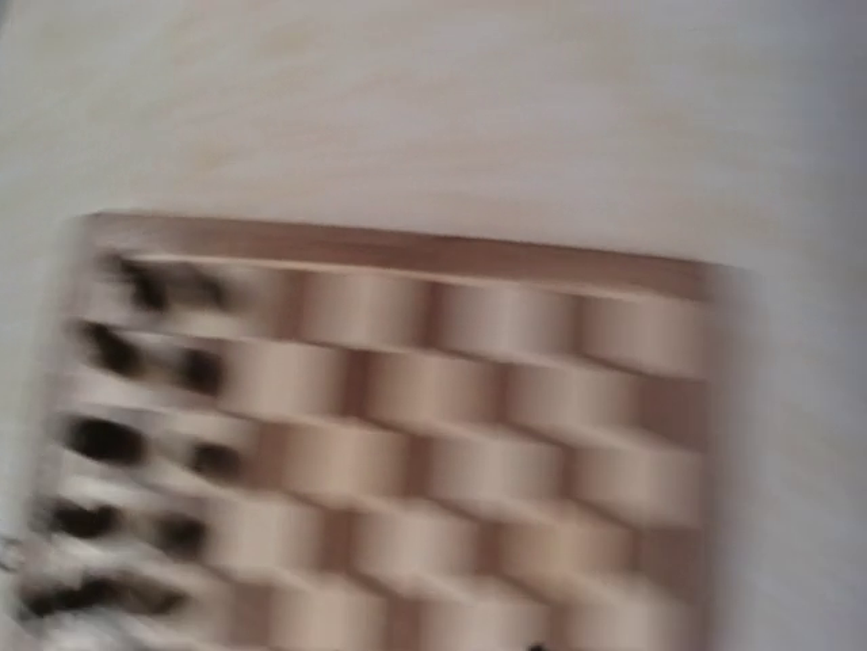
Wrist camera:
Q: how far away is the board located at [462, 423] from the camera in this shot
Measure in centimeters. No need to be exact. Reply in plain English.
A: The board located at [462, 423] sits 28 cm from the camera.
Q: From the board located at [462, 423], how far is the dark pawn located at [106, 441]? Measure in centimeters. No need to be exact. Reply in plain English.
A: Between the board located at [462, 423] and the dark pawn located at [106, 441], the distance is 14 cm.
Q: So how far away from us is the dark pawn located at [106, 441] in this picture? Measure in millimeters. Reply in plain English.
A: Measured from the camera, the dark pawn located at [106, 441] is 262 mm away.
